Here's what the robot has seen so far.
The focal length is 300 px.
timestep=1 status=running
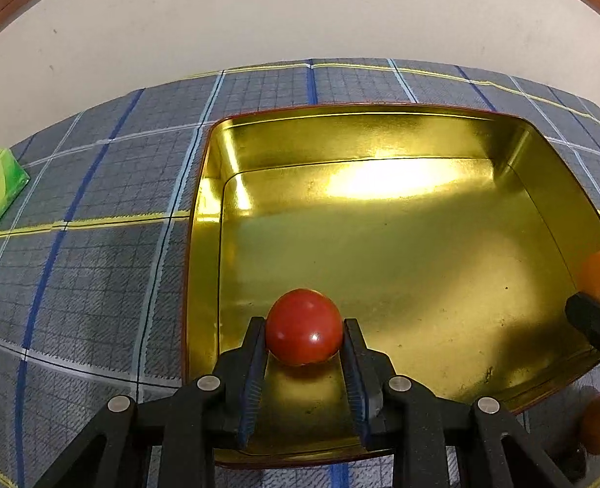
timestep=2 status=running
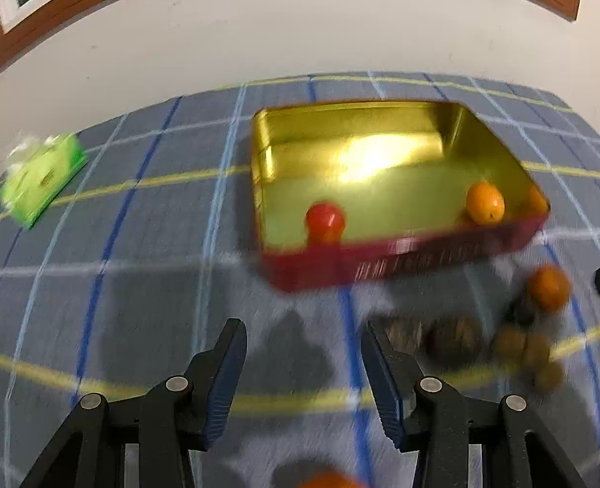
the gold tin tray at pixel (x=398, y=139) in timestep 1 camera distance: 19.1 centimeters
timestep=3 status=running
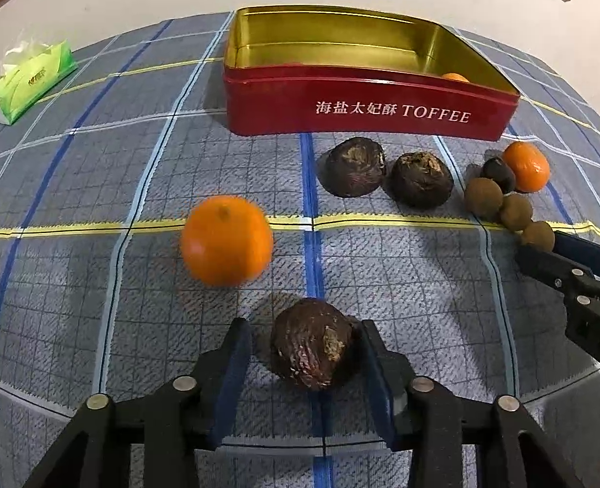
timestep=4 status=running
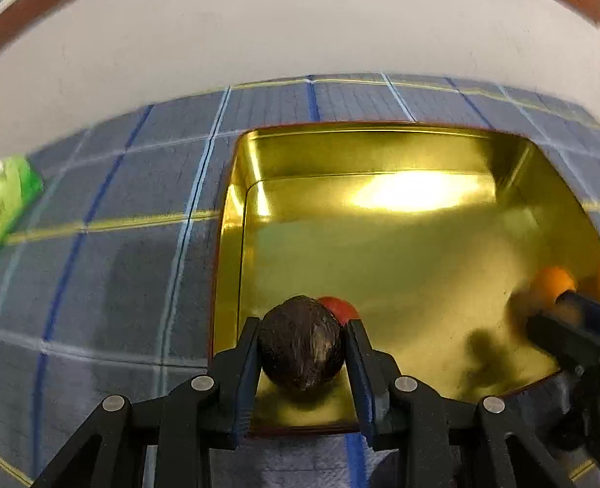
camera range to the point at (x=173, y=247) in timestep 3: 14.6 centimeters
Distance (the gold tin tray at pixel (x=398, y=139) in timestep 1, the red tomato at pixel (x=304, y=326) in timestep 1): 15.0 centimeters
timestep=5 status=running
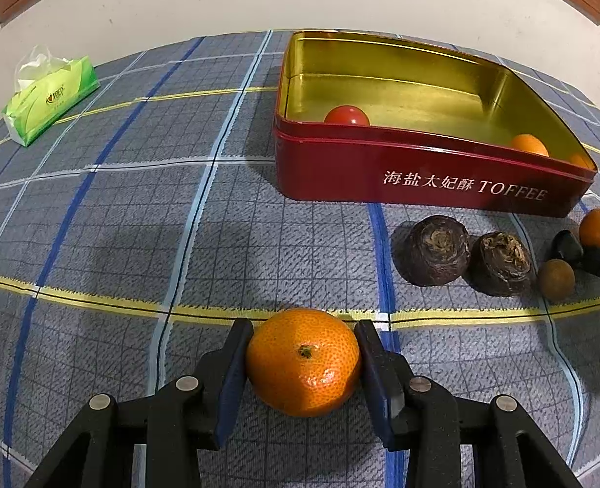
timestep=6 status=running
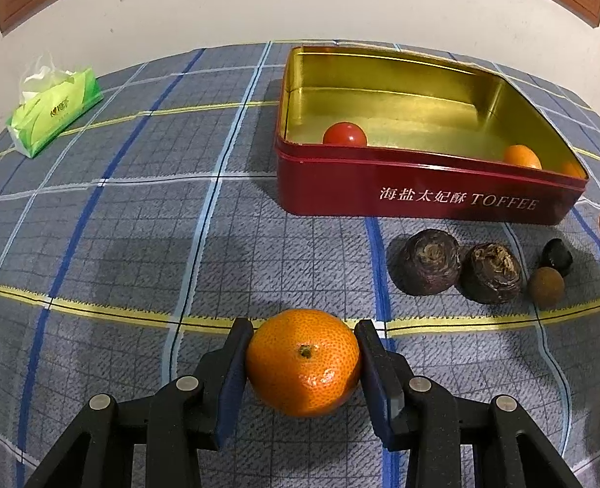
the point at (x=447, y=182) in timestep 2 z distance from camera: 26.8 centimeters
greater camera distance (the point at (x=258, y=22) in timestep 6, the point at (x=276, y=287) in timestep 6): The point at (x=258, y=22) in timestep 6
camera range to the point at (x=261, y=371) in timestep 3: 11.7 centimeters
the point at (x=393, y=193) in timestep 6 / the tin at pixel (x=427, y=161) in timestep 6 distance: 2.8 centimeters
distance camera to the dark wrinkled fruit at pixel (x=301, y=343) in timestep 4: 10.0 centimeters
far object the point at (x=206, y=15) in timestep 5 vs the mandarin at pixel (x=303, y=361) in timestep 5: The point at (x=206, y=15) in timestep 5
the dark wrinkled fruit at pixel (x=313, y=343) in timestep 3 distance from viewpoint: 10.1 centimeters
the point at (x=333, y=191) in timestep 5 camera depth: 16.4 centimeters
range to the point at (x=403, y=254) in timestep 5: 14.9 centimeters
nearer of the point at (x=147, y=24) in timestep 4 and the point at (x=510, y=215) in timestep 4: The point at (x=510, y=215) in timestep 4
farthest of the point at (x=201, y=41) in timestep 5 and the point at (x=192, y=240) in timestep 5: The point at (x=201, y=41) in timestep 5
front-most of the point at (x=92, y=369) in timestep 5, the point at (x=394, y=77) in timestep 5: The point at (x=92, y=369) in timestep 5
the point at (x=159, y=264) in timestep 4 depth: 18.9 centimeters
